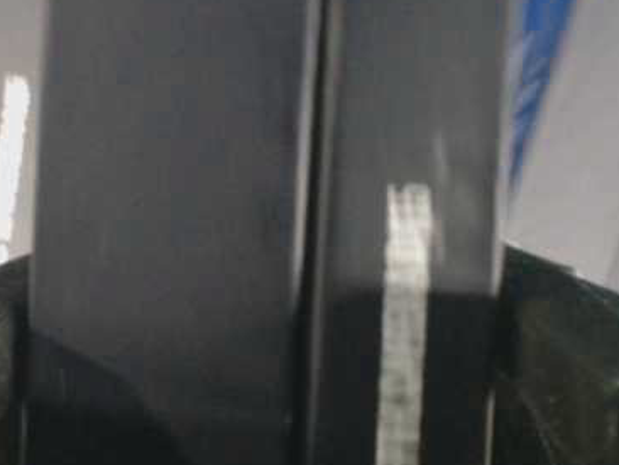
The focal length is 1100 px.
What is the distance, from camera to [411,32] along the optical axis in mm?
118

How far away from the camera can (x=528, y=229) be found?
0.27 m

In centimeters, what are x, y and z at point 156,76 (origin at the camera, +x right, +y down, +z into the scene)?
(-1.6, -1.7, 11.6)

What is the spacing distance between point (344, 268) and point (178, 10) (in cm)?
3.3

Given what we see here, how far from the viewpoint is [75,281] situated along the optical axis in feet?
0.39

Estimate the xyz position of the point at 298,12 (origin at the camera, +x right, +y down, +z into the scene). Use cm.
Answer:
(-0.1, -2.3, 11.7)

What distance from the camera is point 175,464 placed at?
0.12m

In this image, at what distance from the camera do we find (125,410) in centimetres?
11.9

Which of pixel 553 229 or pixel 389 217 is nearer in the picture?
pixel 389 217

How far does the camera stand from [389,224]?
119 millimetres

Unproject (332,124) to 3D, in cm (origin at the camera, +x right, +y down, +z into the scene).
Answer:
(0.2, -1.2, 11.8)

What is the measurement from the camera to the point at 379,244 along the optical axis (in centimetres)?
11.9

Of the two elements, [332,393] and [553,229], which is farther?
[553,229]

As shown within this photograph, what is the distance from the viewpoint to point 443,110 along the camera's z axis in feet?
0.39

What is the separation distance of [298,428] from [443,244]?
0.03m

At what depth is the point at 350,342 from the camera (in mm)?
119

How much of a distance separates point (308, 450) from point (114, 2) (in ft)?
0.17

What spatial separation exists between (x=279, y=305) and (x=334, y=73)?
0.084ft
